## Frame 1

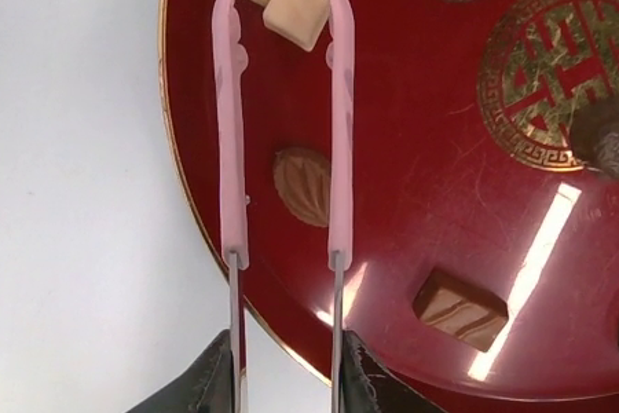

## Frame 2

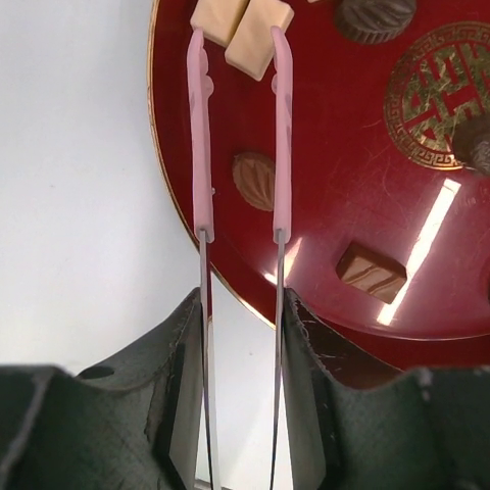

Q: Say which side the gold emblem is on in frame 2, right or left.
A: Right.
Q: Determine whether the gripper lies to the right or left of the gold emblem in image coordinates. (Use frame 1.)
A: Left.
